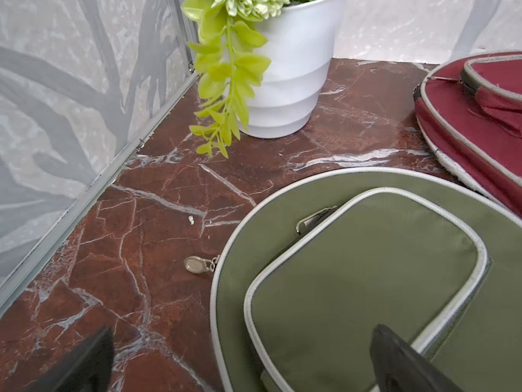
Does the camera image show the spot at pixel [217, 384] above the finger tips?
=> no
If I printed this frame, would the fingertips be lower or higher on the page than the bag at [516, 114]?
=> lower
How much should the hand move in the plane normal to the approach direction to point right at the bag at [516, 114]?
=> 8.1 in right and 2.0 in up
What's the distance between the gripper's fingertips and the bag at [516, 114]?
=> 9.9 in
